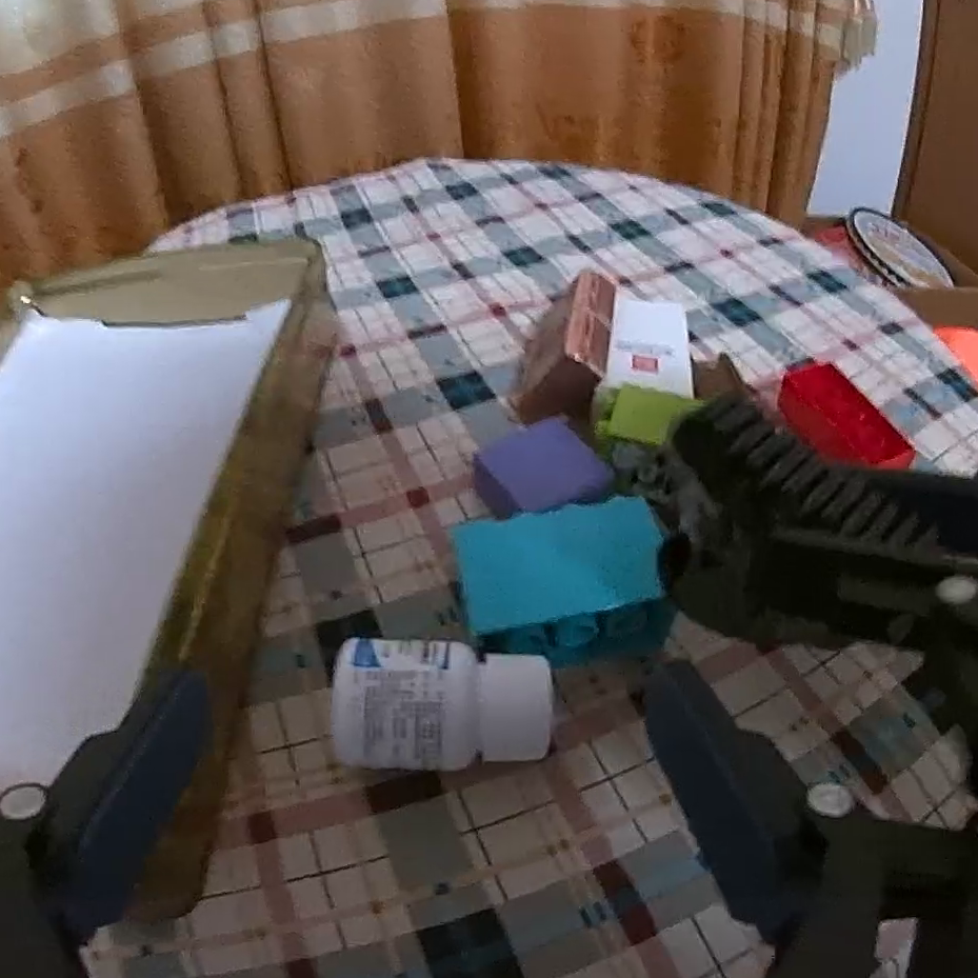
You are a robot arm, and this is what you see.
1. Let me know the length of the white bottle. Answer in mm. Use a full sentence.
A ruler laid along the white bottle would read about 55 millimeters.
